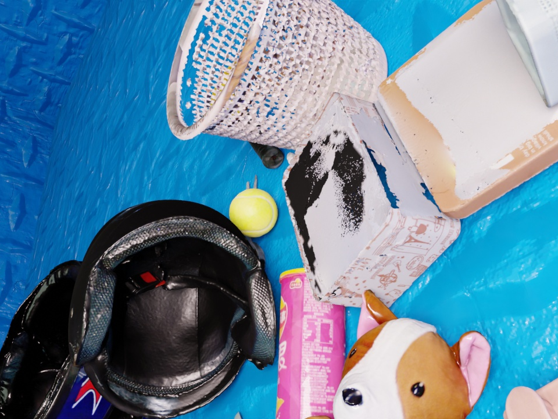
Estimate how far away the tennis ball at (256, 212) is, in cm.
71.5
